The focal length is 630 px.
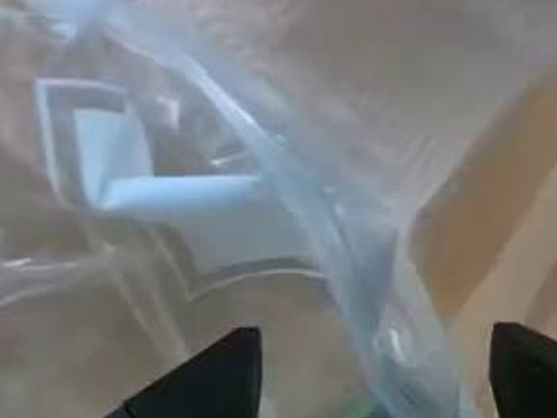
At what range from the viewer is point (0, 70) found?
93 millimetres

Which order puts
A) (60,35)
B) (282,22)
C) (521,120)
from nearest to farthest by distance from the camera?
1. (60,35)
2. (282,22)
3. (521,120)

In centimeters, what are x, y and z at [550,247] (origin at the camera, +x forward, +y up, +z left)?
(18.7, -1.2, -8.4)

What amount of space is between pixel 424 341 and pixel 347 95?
0.230 feet

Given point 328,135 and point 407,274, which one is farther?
point 407,274

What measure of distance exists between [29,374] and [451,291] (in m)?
0.11

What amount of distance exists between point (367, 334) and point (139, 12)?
0.288 feet

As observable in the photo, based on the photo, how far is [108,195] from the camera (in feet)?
0.35

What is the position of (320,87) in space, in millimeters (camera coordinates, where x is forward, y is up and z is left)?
(126, 24, -9)

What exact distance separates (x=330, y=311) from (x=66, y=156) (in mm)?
68

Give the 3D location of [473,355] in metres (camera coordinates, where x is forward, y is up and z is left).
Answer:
(0.177, -0.043, -0.057)

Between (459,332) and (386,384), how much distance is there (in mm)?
31

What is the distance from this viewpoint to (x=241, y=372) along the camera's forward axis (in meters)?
0.09

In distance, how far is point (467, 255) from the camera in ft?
0.54

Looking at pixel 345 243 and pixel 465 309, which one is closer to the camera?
pixel 345 243

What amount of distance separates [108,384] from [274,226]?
0.04 meters

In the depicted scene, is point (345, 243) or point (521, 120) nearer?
point (345, 243)

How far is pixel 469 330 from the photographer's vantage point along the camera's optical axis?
0.17 metres

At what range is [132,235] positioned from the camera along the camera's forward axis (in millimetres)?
111

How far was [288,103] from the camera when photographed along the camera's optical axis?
122 millimetres

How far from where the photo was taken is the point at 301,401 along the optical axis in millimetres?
141

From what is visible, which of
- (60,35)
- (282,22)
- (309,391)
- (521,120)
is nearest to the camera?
(60,35)

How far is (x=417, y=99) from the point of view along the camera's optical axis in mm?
142
